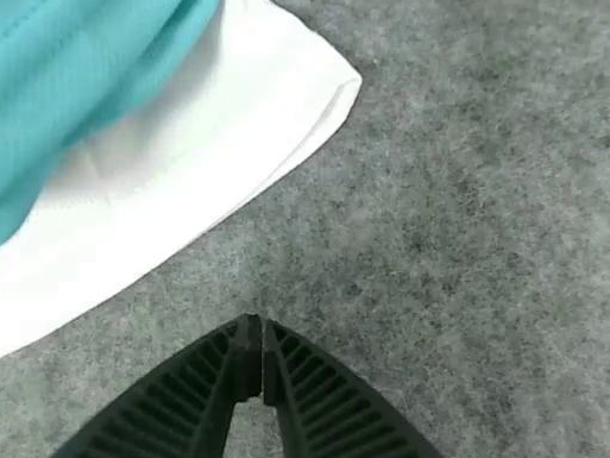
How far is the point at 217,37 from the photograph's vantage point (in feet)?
0.48

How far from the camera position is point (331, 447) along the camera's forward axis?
8.4 cm

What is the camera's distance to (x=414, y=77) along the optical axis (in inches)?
5.71

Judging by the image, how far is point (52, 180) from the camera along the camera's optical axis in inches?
5.62

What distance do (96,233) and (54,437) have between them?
0.173 feet

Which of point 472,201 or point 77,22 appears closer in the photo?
point 77,22

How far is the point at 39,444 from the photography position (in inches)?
5.28

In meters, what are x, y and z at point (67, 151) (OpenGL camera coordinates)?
(-0.058, 0.019, -0.131)

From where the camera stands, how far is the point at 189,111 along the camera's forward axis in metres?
0.14

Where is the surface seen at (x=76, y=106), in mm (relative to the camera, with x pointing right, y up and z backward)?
(-50, 27, -119)

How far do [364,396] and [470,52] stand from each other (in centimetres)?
9.8

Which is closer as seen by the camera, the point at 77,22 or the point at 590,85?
the point at 77,22

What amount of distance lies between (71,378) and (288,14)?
11.2 centimetres

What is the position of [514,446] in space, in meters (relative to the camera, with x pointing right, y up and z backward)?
(0.052, -0.054, -0.132)

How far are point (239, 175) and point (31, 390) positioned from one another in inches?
3.02

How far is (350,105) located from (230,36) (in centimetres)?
3.8

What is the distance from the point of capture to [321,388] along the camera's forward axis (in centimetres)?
10.0

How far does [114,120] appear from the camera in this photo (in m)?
0.13

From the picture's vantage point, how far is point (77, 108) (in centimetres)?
12.0

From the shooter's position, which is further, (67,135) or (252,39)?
(252,39)

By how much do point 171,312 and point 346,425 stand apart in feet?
0.21
